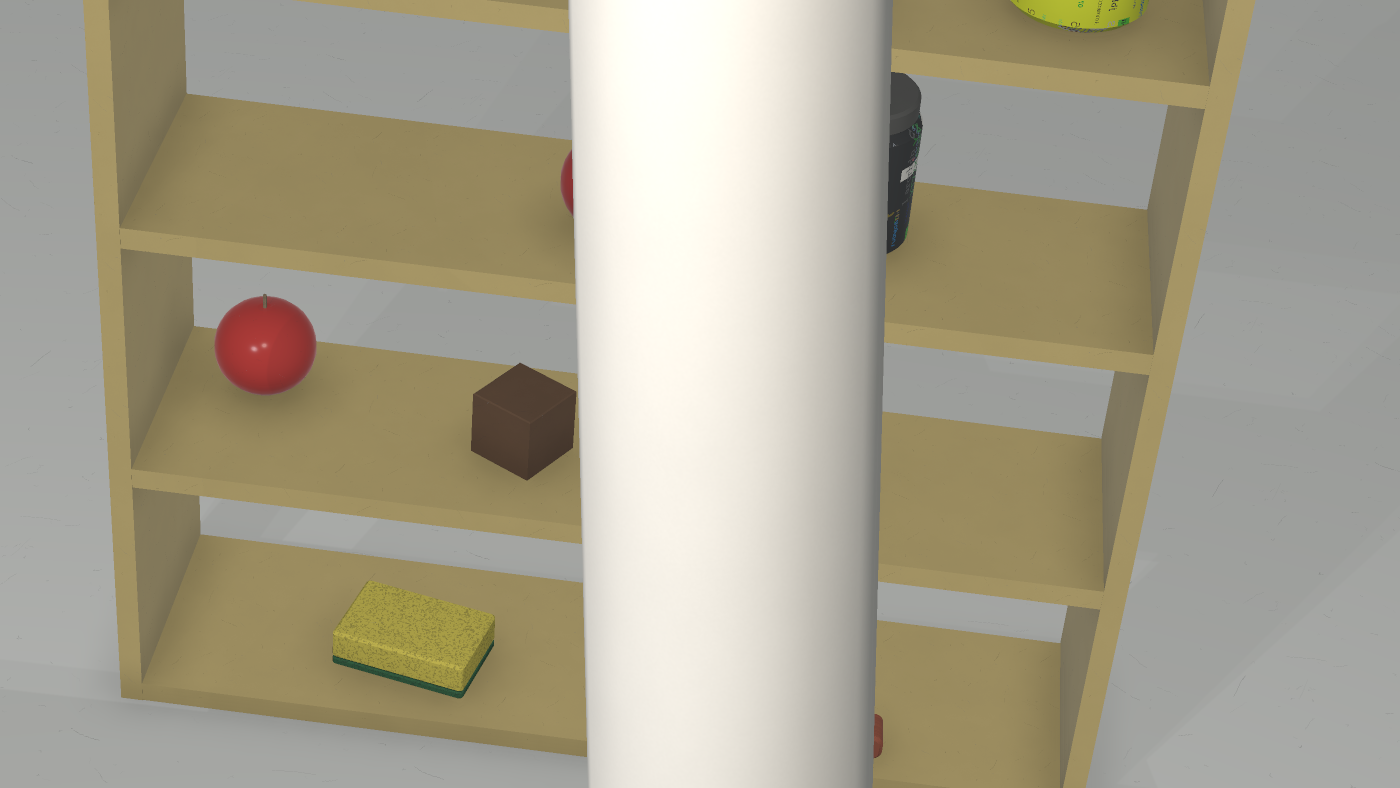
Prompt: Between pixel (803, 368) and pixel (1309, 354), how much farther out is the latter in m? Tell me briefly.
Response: by 1.90 metres

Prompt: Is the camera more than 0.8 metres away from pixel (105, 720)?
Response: Yes

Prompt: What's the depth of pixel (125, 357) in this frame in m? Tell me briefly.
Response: 1.84 metres, roughly.

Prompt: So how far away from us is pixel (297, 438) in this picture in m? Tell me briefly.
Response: I'd estimate 1.94 metres.

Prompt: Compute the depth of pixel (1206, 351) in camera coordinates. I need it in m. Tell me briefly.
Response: Pixel (1206, 351) sits about 2.47 metres away.

